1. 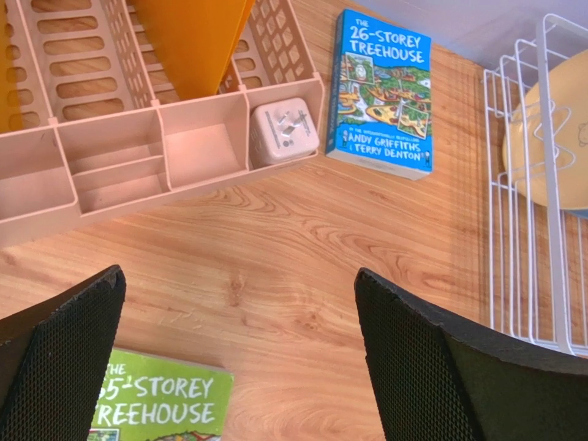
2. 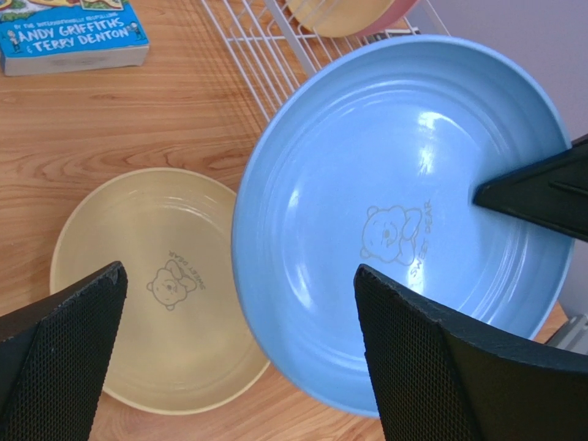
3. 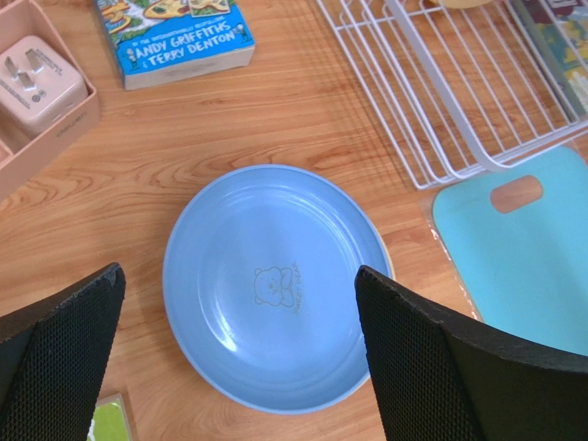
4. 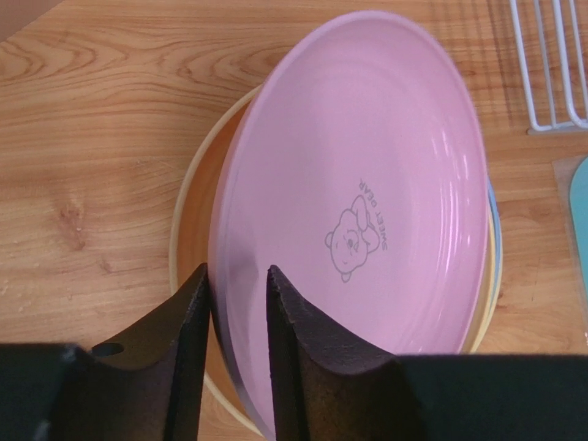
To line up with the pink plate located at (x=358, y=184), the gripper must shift right.
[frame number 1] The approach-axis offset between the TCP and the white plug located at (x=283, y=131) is 23.7 cm.
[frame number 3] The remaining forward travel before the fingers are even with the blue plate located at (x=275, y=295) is 9.3 cm.
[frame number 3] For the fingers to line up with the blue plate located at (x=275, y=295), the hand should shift 3.0 cm to the right.
